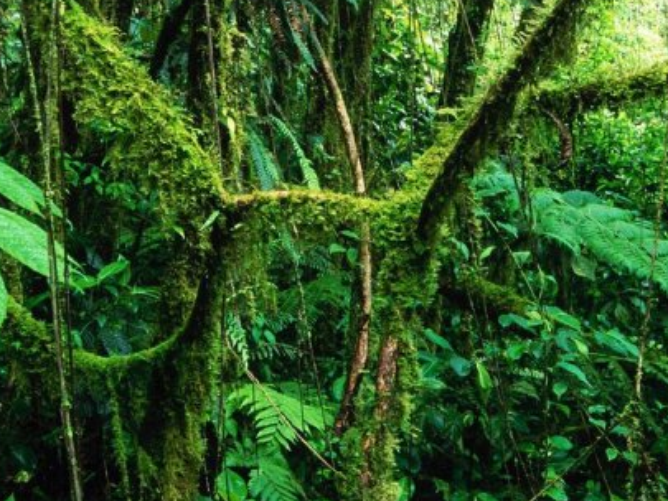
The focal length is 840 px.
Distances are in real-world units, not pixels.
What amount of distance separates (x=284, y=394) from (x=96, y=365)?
957 mm

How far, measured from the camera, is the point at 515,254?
268 centimetres

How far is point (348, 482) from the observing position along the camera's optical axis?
58.9 inches

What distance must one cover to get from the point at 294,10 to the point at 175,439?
1.11 meters

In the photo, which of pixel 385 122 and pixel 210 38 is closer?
pixel 210 38

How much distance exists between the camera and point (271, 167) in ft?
6.14

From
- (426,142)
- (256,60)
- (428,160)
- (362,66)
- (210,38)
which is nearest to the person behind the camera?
(428,160)

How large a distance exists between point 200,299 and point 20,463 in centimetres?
97

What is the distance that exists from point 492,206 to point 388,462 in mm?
1997

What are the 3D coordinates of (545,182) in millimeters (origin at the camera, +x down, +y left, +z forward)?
(-241, -732, 2938)

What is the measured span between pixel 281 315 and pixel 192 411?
114 centimetres

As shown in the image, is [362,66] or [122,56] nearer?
[122,56]

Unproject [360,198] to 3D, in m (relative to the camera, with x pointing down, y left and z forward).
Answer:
(-0.08, -0.04, 1.23)

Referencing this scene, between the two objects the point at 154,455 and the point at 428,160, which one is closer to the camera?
the point at 428,160

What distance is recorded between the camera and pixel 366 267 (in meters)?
1.97

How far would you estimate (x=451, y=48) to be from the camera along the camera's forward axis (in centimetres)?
313

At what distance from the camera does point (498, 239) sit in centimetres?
309

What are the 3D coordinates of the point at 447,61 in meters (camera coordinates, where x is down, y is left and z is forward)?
(-0.71, -0.43, 3.15)

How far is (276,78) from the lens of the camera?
8.04 ft

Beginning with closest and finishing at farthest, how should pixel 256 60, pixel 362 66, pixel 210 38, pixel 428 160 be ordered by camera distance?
pixel 428 160, pixel 210 38, pixel 256 60, pixel 362 66

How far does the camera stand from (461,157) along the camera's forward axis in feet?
3.74

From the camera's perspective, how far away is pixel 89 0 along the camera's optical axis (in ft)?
6.50

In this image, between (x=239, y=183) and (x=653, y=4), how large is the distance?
518cm
